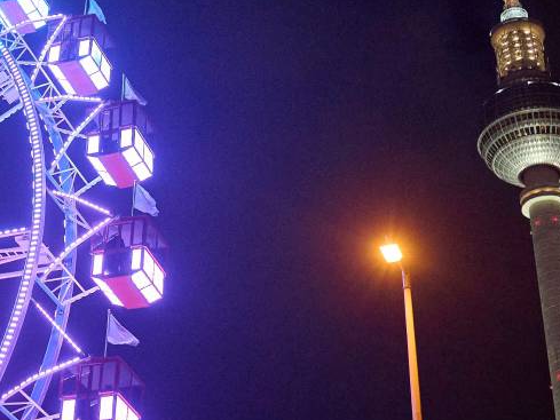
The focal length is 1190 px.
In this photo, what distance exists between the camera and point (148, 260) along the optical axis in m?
25.2

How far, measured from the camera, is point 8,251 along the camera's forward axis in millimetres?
22665

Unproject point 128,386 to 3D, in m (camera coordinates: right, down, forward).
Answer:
(-3.05, 3.53, 24.21)

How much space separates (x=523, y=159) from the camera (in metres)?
61.8

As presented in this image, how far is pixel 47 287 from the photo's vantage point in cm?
2453

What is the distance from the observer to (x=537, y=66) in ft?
212

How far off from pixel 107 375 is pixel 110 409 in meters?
0.70

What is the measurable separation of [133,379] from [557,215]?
3919cm

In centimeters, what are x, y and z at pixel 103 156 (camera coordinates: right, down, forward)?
(-383, -116, 2574)

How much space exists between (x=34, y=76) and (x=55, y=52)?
89 cm

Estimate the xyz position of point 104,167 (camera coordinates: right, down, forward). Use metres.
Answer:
(-3.84, -0.92, 25.98)

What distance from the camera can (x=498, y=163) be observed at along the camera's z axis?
2477 inches

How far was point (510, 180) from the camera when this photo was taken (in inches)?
2492

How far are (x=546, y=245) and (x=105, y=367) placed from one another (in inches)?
1479

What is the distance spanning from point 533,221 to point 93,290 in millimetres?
38726

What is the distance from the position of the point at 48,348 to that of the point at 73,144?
4595 millimetres

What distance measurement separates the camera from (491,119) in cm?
6292

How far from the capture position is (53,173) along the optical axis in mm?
24858
